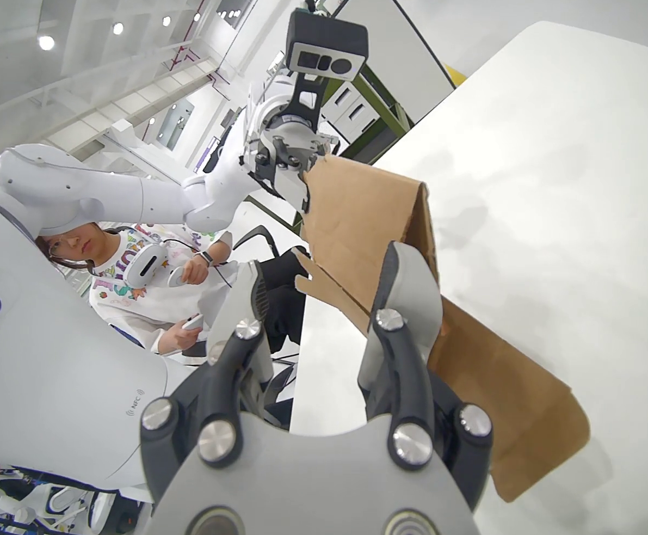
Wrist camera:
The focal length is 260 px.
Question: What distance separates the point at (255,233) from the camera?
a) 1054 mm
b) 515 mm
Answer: a

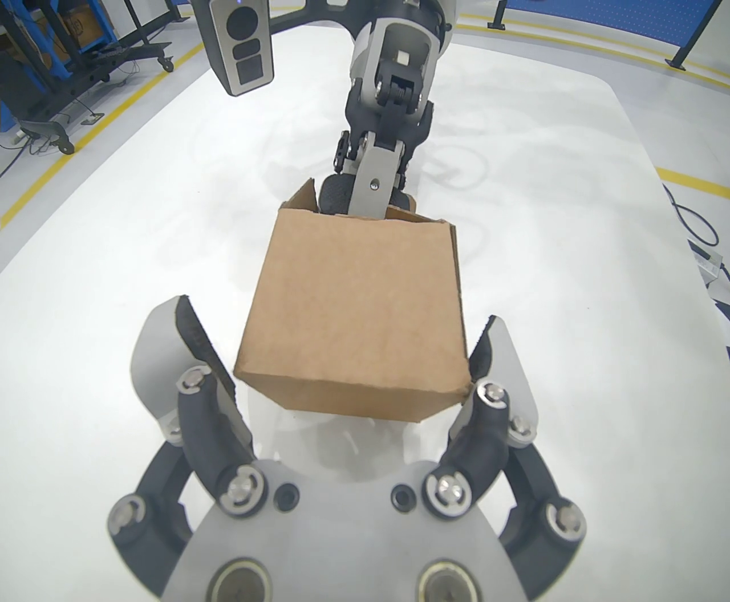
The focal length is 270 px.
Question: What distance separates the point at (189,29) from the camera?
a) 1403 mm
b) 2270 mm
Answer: b

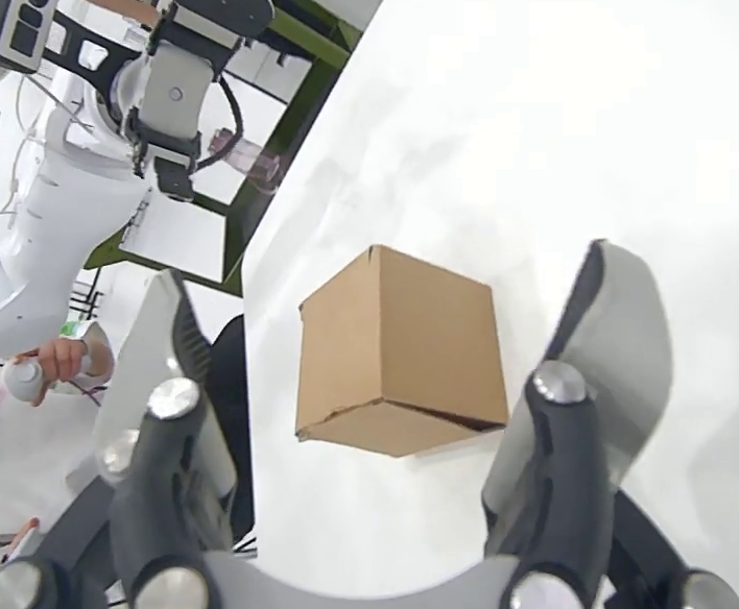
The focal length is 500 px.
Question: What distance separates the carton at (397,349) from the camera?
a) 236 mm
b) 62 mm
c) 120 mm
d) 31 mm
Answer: a

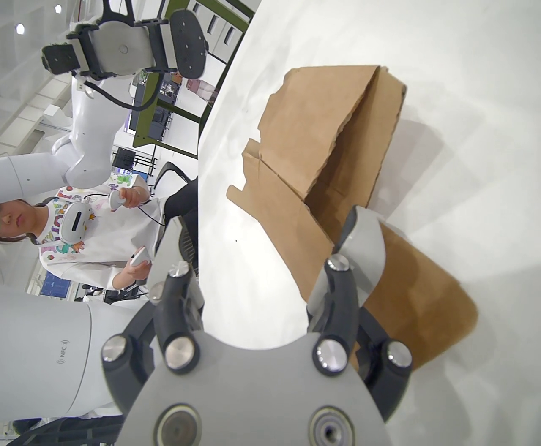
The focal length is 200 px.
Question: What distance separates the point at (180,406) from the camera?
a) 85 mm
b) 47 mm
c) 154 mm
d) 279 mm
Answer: b

